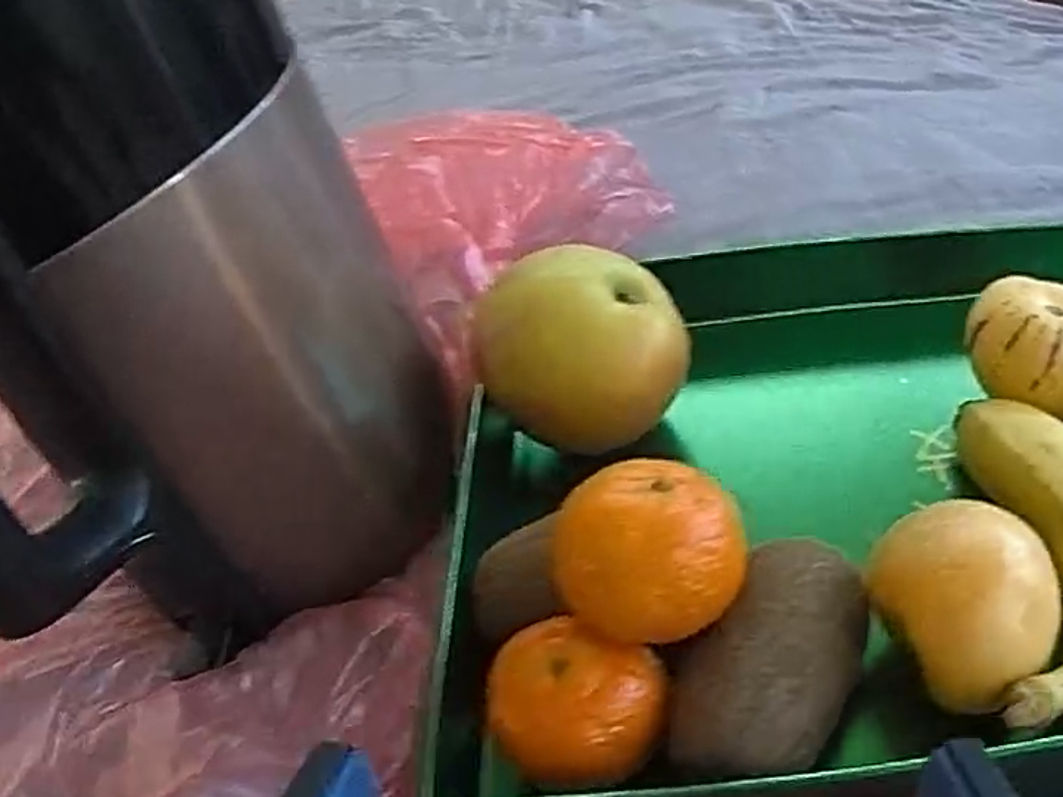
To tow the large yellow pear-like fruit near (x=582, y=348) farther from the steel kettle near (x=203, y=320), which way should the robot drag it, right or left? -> right
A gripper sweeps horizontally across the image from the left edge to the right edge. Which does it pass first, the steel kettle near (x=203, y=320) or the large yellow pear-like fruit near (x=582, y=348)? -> the steel kettle
